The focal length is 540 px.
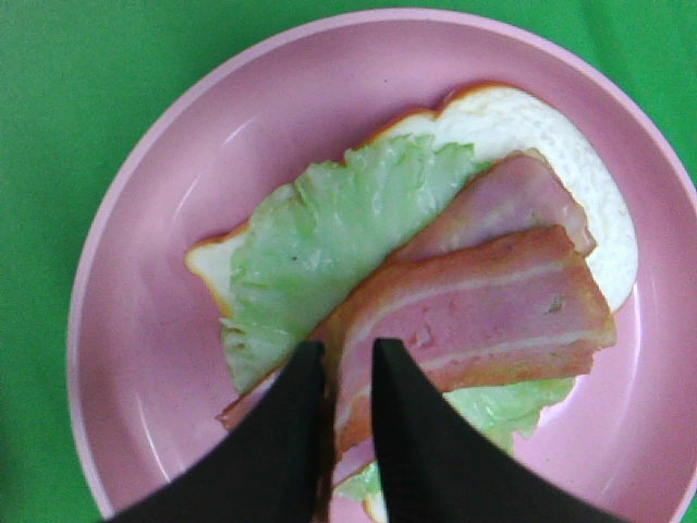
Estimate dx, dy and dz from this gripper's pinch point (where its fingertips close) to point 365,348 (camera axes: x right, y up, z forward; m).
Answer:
(0.005, 0.001, 0.029)

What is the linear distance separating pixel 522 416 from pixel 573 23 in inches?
5.80

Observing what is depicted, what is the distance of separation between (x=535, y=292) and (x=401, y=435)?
10.0 cm

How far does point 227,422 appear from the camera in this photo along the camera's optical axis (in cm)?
15.8

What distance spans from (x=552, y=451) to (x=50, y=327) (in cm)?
18.2

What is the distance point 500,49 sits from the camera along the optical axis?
17.6 cm

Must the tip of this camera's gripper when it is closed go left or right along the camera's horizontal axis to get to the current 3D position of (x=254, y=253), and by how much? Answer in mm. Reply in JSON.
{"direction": "left", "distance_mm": 28}

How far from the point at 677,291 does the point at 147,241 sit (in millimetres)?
182

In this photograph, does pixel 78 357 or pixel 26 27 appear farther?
pixel 26 27

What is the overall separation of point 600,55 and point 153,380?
20.1cm

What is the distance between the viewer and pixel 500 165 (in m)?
0.17

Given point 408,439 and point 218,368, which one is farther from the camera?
point 218,368

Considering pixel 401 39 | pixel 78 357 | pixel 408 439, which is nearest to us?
pixel 408 439

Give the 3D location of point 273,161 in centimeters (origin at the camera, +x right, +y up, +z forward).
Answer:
(-2.5, 2.6, 18.3)

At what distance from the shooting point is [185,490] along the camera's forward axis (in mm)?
66

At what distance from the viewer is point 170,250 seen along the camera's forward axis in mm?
174

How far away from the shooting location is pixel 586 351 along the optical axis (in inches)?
6.80

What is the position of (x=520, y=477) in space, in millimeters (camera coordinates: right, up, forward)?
(22, -30, 68)

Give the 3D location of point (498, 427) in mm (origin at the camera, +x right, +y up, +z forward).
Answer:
(49, -61, 175)

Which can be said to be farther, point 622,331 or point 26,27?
point 622,331

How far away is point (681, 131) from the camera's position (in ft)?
0.71

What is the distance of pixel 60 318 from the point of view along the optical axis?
7.11 inches

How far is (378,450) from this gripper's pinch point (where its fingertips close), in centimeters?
1.7

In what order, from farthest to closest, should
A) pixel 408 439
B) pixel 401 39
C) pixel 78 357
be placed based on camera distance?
1. pixel 401 39
2. pixel 78 357
3. pixel 408 439

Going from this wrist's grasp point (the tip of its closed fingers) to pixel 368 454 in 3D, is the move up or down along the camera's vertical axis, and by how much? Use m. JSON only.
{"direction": "down", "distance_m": 0.034}

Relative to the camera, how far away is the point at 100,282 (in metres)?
0.16

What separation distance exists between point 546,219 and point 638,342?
70 mm
